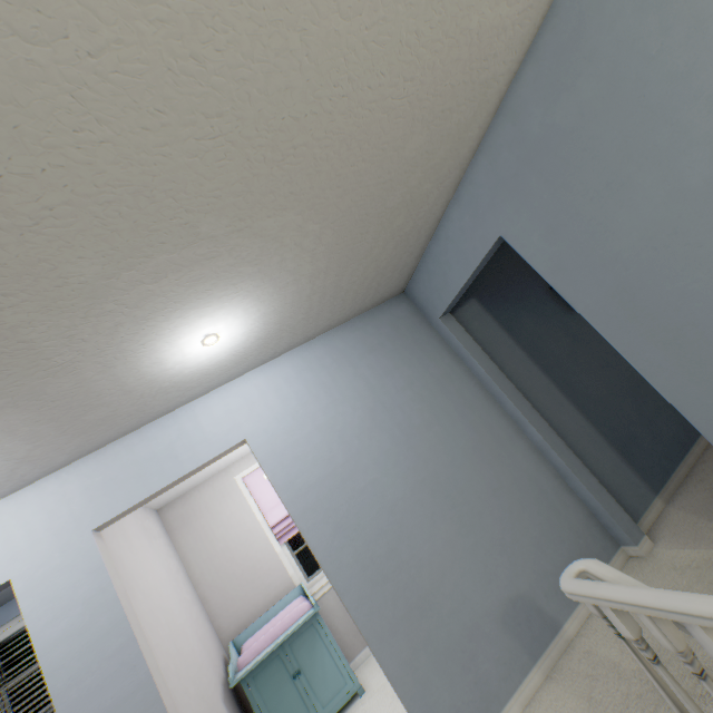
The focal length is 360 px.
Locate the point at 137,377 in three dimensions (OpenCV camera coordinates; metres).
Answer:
(-1.08, 0.10, 1.76)

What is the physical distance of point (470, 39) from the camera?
1334mm

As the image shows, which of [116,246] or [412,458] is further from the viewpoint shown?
[412,458]

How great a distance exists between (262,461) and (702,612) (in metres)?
2.00

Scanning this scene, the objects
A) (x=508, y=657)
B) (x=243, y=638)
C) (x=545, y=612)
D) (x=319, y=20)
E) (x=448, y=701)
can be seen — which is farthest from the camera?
(x=243, y=638)

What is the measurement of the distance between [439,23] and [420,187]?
2.51 ft

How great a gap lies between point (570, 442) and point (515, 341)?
0.91m

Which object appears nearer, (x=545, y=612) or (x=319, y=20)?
(x=319, y=20)

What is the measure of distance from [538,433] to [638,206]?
1.62 meters

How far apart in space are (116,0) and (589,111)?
1690 millimetres

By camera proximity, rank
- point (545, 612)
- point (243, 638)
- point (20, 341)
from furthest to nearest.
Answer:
point (243, 638)
point (545, 612)
point (20, 341)

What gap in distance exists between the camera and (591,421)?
2877 mm

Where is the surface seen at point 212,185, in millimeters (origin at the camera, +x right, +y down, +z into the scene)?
(-474, -562, 1171)

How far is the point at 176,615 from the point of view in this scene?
2.81 m

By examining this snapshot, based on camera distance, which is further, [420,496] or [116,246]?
[420,496]

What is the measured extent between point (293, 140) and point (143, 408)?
64.9 inches

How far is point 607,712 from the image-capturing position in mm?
1629

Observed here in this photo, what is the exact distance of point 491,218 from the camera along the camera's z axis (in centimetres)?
210

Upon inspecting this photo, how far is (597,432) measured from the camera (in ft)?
9.32

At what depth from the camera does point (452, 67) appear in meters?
1.39

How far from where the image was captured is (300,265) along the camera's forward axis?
1840 millimetres

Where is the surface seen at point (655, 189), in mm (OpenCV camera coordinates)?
(1213, -675, 1445)

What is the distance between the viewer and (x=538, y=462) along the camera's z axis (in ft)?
8.60
